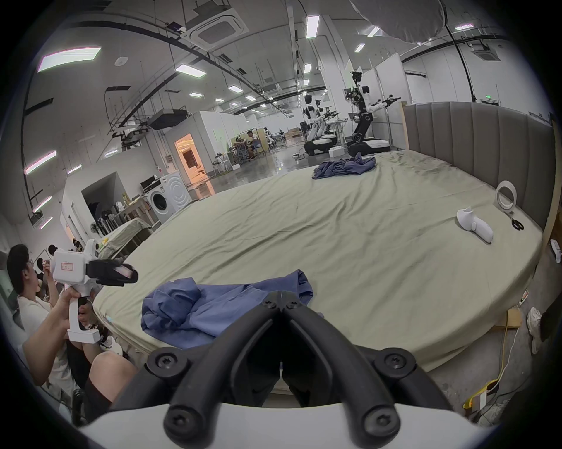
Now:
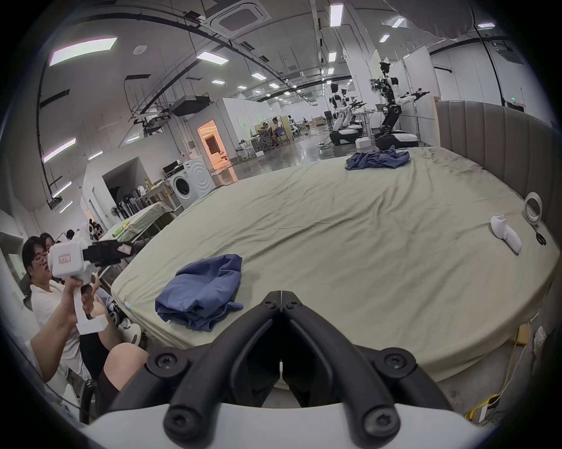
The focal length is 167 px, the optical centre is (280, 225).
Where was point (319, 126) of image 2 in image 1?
[295, 137]
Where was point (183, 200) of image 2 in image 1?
[161, 216]
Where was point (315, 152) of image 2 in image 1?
[290, 163]
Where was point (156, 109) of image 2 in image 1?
[134, 122]
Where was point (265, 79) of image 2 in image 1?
[242, 92]
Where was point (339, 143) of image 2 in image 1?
[313, 153]
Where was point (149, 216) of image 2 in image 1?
[127, 232]
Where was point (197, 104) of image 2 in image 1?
[174, 117]
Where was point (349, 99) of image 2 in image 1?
[322, 109]
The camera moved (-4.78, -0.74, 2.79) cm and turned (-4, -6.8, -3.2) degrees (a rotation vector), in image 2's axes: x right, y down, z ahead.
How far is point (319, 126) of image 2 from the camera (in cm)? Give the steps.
Same point in image 1: (295, 137)
Lens distortion: too large to triangulate
Depth by eye ≈ 646.2 cm
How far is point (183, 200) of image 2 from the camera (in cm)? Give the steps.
Same point in image 1: (161, 216)
Lens distortion: too large to triangulate
Depth by eye ≈ 288.4 cm
